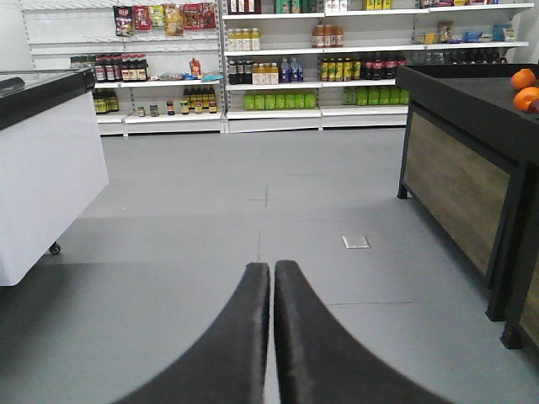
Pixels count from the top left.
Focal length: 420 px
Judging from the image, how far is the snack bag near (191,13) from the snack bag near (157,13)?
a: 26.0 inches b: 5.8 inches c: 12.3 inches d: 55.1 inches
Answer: c: 12.3 inches
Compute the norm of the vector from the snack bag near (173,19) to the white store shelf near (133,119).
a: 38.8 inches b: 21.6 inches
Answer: a: 38.8 inches
